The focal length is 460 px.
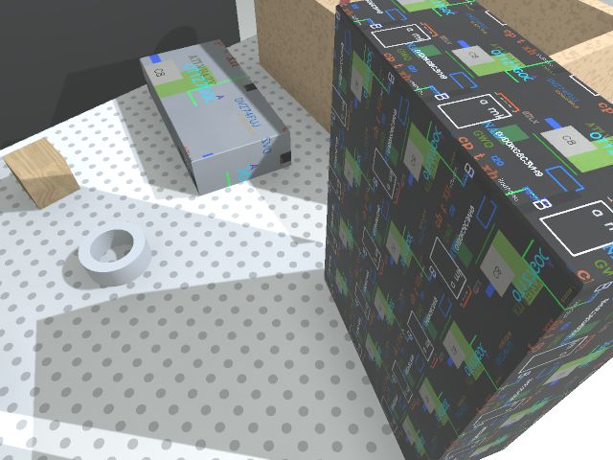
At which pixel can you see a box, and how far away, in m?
(215, 116), 0.413 m

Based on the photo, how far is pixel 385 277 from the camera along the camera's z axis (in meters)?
0.22

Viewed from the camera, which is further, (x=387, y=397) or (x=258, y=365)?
(x=258, y=365)

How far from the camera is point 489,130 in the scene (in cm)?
13.6

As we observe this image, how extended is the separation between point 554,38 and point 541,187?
371 mm

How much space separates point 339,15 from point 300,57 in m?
0.27

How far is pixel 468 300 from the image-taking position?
0.15m

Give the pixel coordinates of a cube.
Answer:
(41, 172)

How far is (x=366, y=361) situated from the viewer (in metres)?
0.29

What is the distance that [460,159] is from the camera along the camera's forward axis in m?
0.13

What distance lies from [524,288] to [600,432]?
223mm

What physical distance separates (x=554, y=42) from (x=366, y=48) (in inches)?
12.99

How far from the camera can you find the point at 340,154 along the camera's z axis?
0.23m

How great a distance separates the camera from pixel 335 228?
28.0cm

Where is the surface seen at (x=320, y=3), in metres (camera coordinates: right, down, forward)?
(0.012, -0.188, 0.380)

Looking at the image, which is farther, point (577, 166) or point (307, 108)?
point (307, 108)

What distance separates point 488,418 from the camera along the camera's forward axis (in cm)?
17.8

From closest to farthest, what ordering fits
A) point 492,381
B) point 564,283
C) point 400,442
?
point 564,283 → point 492,381 → point 400,442

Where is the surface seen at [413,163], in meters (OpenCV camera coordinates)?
(0.038, -0.024, 0.162)
